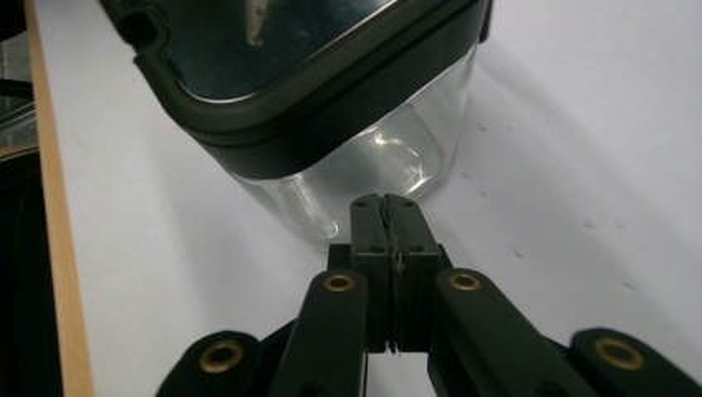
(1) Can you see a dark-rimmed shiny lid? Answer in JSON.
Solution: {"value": true}
